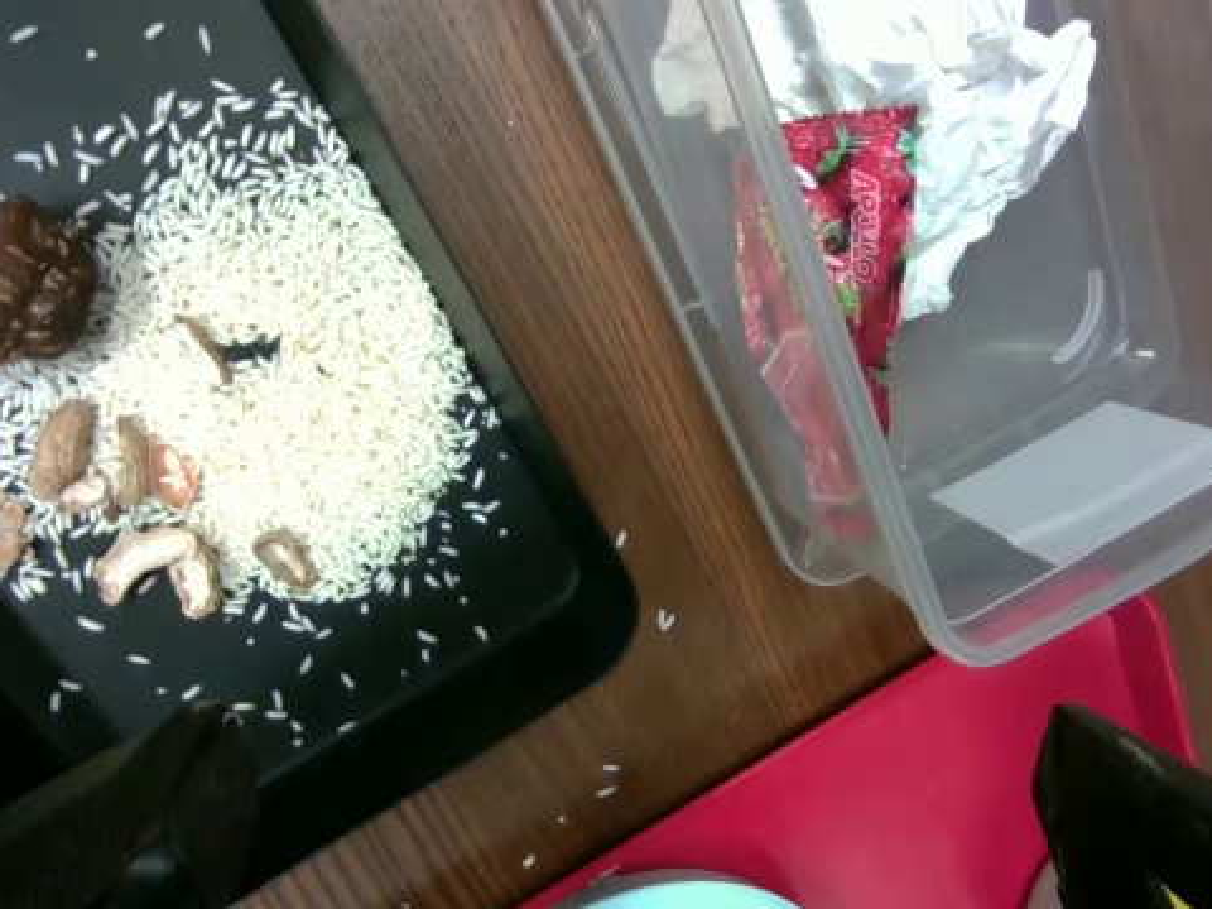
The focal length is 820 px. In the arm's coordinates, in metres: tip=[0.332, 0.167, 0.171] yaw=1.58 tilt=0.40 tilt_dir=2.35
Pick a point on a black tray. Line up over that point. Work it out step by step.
Black tray: at (546, 589)
Spot straight below the gripper: (483, 464)
Offset right in the picture ≈ 0.021 m
Offset up in the picture ≈ -0.045 m
Picture right, in the arm's axes = (cos(yaw), sin(yaw)) = (cos(1.58), sin(1.58)) = (-0.009, 1.000)
Picture up, in the arm's axes = (-sin(yaw), cos(yaw)) = (-1.000, -0.009)
Move = offset right · picture right + offset up · picture up = 0.021 · (-0.009, 1.000) + (-0.045) · (-1.000, -0.009) = (0.045, 0.021) m
Target = tip + move = (0.332, 0.167) + (0.045, 0.021) = (0.377, 0.188) m
Distance to move = √(0.045² + 0.021²) = 0.050 m
Already lined up (within 0.02 m)? 0.050 ≥ 0.02, so no
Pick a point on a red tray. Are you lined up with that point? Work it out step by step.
Red tray: at (877, 816)
Spot straight below the gripper: (483, 464)
Offset right in the picture ≈ 0.160 m
Offset up in the picture ≈ -0.160 m
Picture right, in the arm's axes = (cos(yaw), sin(yaw)) = (cos(1.58), sin(1.58)) = (-0.009, 1.000)
Picture up, in the arm's axes = (-sin(yaw), cos(yaw)) = (-1.000, -0.009)
Move = offset right · picture right + offset up · picture up = 0.160 · (-0.009, 1.000) + (-0.160) · (-1.000, -0.009) = (0.159, 0.161) m
Target = tip + move = (0.332, 0.167) + (0.159, 0.161) = (0.491, 0.328) m
Distance to move = √(0.159² + 0.161²) = 0.226 m
Lined up (within 0.02 m)? 0.226 ≥ 0.02, so no
